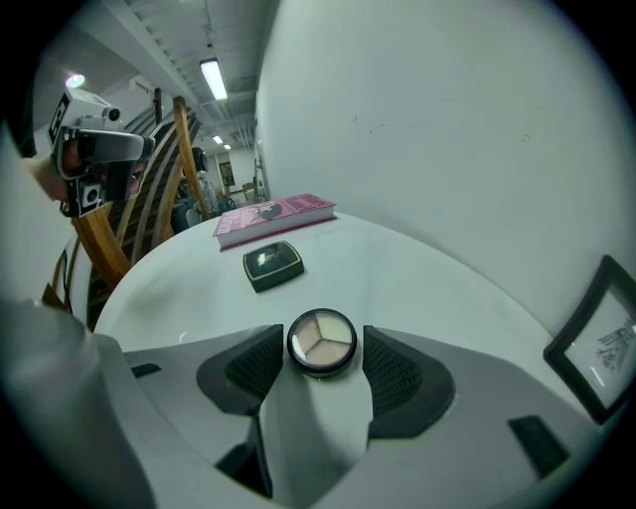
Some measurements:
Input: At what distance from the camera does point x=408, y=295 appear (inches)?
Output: 5.4
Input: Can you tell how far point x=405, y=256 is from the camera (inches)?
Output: 7.5
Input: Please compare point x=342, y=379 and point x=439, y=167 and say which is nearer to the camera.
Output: point x=342, y=379
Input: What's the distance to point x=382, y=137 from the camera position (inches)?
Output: 9.1
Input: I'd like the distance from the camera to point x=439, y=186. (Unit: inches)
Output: 6.6
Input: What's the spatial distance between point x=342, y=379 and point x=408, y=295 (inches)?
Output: 4.1
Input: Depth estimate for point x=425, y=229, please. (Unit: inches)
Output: 8.2
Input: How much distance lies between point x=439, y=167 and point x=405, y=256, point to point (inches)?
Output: 5.4
